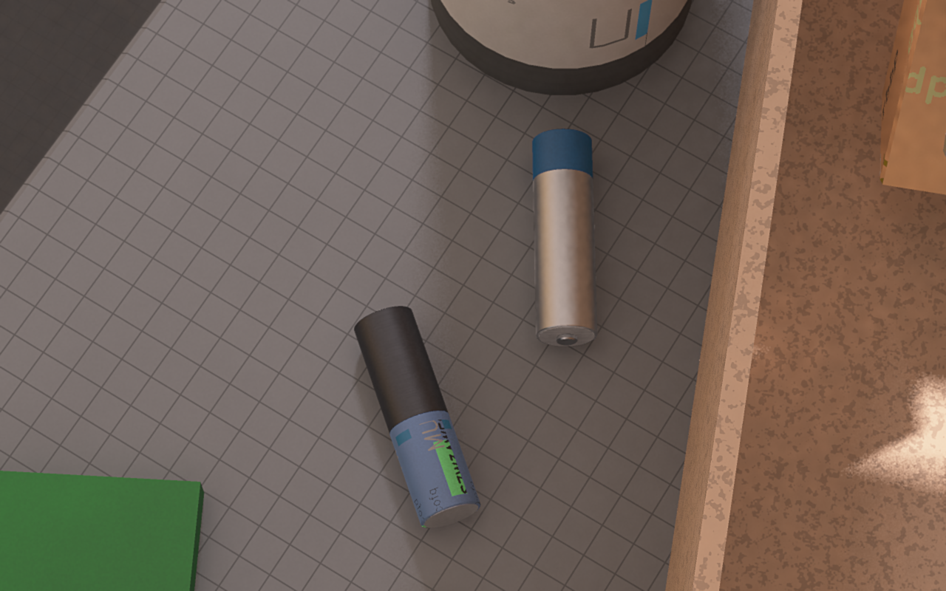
The camera depth at the battery at x=417, y=417 is 0.55 metres.
Measured from the camera, the spot at pixel x=342, y=255 is 0.58 metres away.
The distance from the camera to the spot at pixel x=364, y=10 is 0.60 metres.
From where the picture was taken, the spot at pixel x=788, y=313 is about 0.57 metres away.
Relative to the camera, the spot at pixel x=388, y=142 sits at a depth of 0.59 metres.
